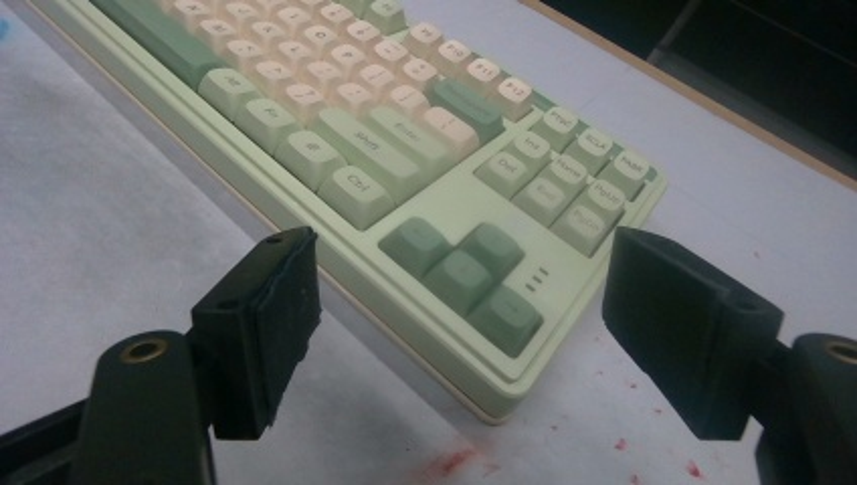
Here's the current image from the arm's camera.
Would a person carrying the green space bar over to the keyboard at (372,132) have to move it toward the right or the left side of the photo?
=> Right.
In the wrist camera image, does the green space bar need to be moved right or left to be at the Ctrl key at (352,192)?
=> Right.
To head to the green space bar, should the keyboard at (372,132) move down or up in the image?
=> Up.
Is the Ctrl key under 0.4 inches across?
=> Nope.
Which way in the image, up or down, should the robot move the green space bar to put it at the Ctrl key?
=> Down.
